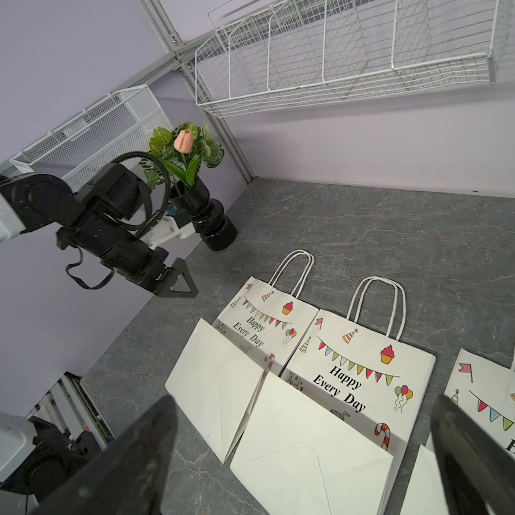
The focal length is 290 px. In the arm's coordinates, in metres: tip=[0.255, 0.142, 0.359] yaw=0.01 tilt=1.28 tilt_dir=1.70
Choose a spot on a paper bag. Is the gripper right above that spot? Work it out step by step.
Paper bag: pixel (354, 369)
Where the gripper would land: below the image
Offset right in the image ≈ -0.045 m
Offset up in the image ≈ 0.168 m
Image right, in the arm's axes = (cos(yaw), sin(yaw)) = (cos(0.01), sin(0.01)) = (1.000, 0.010)
Image up, in the arm's axes = (-sin(yaw), cos(yaw)) = (-0.010, 1.000)
Move = offset right · image right + offset up · image up = -0.045 · (1.000, 0.010) + 0.168 · (-0.010, 1.000) = (-0.047, 0.168) m
New position = tip + move = (0.255, 0.142) + (-0.047, 0.168) = (0.208, 0.310) m
Length of the move = √((-0.047)² + 0.168²) = 0.174 m
Lined up (within 0.02 m)? 0.174 ≥ 0.02, so no
